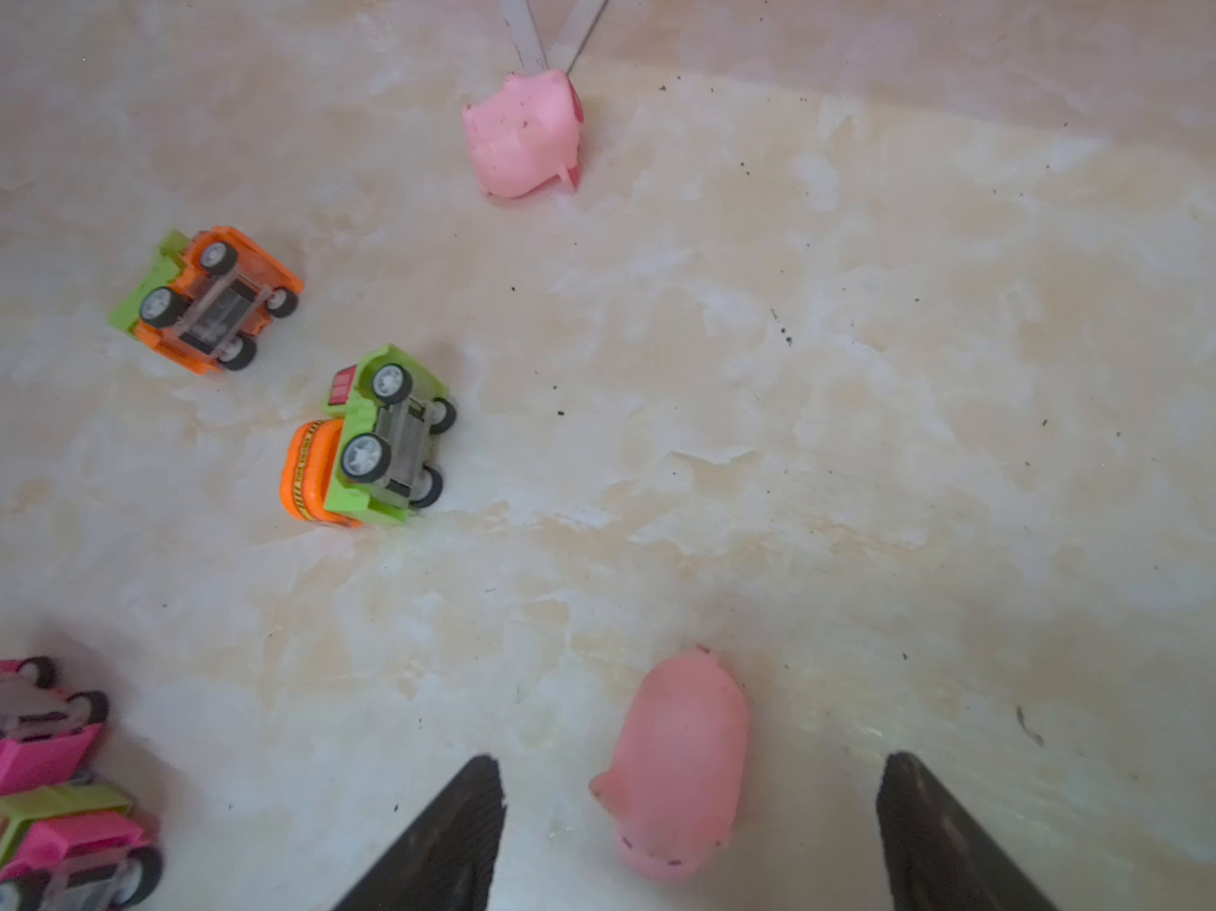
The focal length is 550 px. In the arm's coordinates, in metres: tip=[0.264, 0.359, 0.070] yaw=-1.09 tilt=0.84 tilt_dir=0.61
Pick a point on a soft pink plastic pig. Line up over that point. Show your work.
Soft pink plastic pig: at (525, 125)
Where the gripper would land: (702, 761)
Error right in the picture ≈ -0.057 m
Error up in the picture ≈ 0.183 m
Picture right, in the arm's axes = (cos(yaw), sin(yaw)) = (cos(-1.09), sin(-1.09)) = (0.462, -0.887)
Picture up, in the arm's axes = (-sin(yaw), cos(yaw)) = (0.887, 0.462)
Move = error right × picture right + error up × picture up = -0.057 × (0.462, -0.887) + 0.183 × (0.887, 0.462) = (0.136, 0.135) m
Target = tip + move = (0.264, 0.359) + (0.136, 0.135) = (0.400, 0.494) m
Length of the move = √(0.136² + 0.135²) = 0.192 m
Lined up before moving (within 0.02 m)? 0.192 ≥ 0.02, so no
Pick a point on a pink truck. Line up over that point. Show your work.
Pink truck: at (82, 870)
Where the gripper would land: (702, 761)
Error right in the picture ≈ -0.157 m
Error up in the picture ≈ -0.025 m
Picture right, in the arm's axes = (cos(yaw), sin(yaw)) = (cos(-1.09), sin(-1.09)) = (0.462, -0.887)
Picture up, in the arm's axes = (-sin(yaw), cos(yaw)) = (0.887, 0.462)
Move = error right × picture right + error up × picture up = -0.157 × (0.462, -0.887) + (-0.025) × (0.887, 0.462) = (-0.095, 0.128) m
Target = tip + move = (0.264, 0.359) + (-0.095, 0.128) = (0.169, 0.487) m
Length of the move = √((-0.095)² + 0.128²) = 0.159 m
Lined up before moving (within 0.02 m)? 0.159 ≥ 0.02, so no
